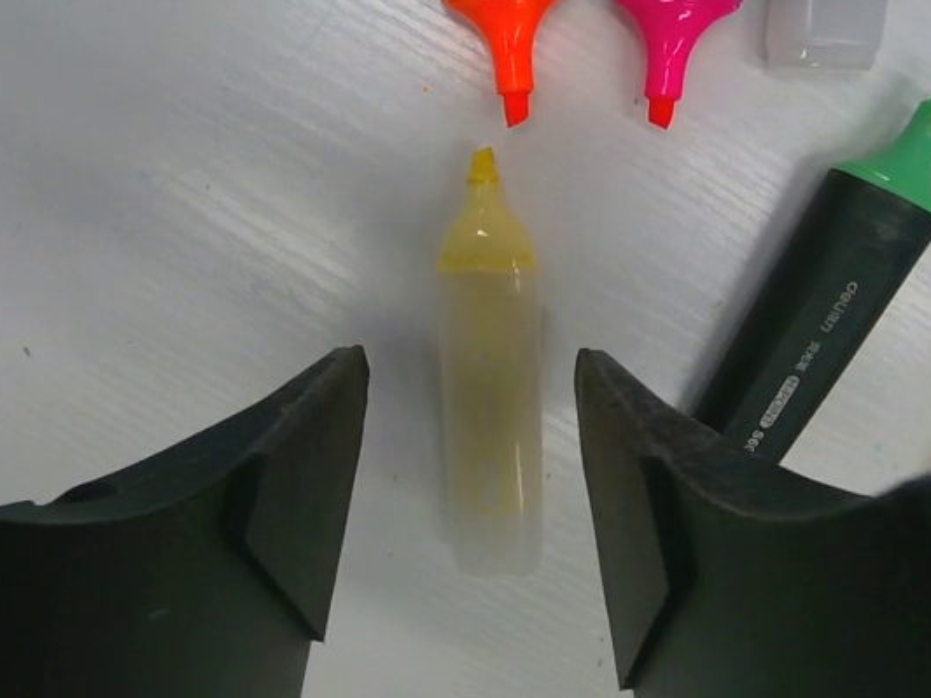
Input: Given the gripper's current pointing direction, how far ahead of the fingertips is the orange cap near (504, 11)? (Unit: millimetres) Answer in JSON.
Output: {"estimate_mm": 47}
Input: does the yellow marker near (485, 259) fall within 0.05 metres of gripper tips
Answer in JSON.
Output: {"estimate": true}
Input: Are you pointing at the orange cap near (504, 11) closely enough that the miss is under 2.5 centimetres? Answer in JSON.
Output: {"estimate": false}
